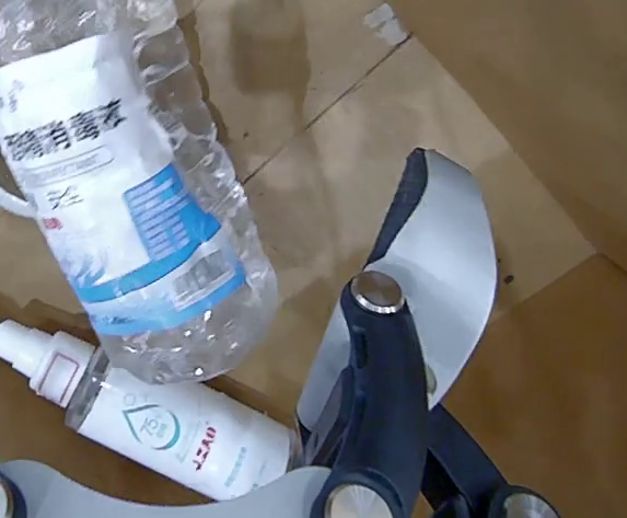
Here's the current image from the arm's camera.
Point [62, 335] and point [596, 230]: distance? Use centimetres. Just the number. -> 21.4
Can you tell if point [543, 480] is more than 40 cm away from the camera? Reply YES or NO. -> NO
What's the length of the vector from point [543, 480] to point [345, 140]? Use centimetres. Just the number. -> 12.7
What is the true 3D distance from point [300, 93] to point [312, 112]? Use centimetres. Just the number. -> 0.9
